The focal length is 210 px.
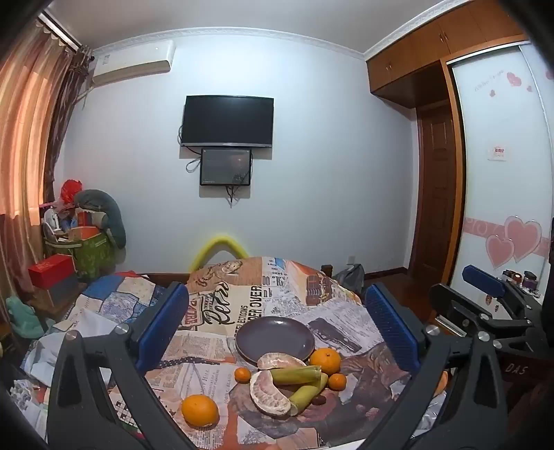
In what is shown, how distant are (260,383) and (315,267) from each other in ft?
5.731

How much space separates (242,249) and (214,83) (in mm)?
1475

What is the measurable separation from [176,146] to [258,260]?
4.000 feet

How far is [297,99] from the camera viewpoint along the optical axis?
1.691m

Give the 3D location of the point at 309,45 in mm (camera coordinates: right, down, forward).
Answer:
(324, -1832, 1603)

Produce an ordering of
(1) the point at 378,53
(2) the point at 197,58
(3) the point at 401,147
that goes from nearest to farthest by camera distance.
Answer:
(2) the point at 197,58 → (1) the point at 378,53 → (3) the point at 401,147

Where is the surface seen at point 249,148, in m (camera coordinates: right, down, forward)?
(-0.224, -0.598, 1.618)

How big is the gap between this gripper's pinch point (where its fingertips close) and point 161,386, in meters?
0.399

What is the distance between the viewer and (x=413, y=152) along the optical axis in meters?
2.092

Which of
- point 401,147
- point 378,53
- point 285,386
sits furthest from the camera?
point 401,147

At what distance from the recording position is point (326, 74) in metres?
1.703

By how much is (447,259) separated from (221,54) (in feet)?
8.210

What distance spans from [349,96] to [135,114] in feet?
6.726

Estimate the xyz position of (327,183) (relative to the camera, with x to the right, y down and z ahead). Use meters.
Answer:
(0.460, -0.360, 1.894)

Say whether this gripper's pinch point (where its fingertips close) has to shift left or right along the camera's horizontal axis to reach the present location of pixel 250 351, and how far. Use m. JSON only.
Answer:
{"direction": "left", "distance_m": 0.063}

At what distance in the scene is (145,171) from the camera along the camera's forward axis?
58.70 inches

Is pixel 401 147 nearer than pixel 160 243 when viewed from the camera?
No

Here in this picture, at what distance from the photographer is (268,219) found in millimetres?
1817

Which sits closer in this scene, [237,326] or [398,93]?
[237,326]

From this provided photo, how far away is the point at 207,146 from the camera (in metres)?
1.534

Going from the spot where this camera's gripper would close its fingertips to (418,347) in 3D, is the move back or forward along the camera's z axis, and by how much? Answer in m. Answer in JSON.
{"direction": "back", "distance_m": 0.069}

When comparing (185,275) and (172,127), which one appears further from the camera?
(172,127)

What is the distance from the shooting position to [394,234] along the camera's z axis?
2212 millimetres

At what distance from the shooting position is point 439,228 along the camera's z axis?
1792mm

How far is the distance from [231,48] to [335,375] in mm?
2302

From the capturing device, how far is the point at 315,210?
1.908 m

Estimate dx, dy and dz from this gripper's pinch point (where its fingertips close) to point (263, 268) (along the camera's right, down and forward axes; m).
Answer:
(-0.063, 0.168, 0.803)
